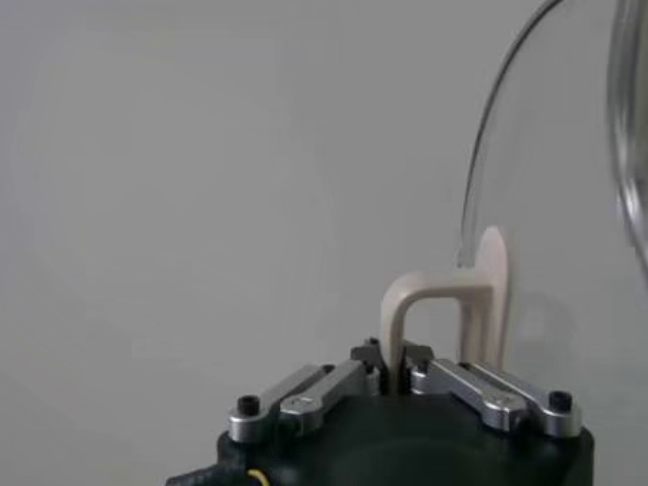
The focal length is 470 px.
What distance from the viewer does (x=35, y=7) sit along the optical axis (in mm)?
550

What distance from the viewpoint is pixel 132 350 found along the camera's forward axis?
0.589 meters

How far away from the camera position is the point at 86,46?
54.4 centimetres

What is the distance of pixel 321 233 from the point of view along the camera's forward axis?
0.524m

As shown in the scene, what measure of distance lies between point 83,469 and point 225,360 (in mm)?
252

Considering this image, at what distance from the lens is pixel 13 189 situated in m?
0.587

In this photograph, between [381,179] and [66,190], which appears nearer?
[381,179]

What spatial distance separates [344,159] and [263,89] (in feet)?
0.377

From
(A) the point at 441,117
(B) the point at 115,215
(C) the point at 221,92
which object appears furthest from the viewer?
(B) the point at 115,215

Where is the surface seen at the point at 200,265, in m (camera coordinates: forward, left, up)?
(0.556, 0.140, -0.025)

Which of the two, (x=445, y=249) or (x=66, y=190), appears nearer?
(x=445, y=249)

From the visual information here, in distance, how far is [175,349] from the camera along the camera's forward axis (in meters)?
0.577

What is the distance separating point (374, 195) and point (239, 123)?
0.167 metres

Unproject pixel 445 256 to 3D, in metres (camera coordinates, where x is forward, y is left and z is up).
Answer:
(0.504, -0.133, -0.015)

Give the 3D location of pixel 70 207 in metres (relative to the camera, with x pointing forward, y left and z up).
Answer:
(0.577, 0.296, 0.041)

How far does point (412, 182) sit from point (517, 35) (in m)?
0.179

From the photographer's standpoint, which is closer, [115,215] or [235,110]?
[235,110]

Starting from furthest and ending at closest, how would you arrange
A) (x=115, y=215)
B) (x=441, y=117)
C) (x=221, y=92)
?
(x=115, y=215) > (x=221, y=92) > (x=441, y=117)

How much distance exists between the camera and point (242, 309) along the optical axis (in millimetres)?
555

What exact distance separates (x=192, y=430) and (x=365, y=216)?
340mm

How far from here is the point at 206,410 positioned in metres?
0.582

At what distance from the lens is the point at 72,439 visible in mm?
624

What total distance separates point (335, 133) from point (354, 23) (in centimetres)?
11.4
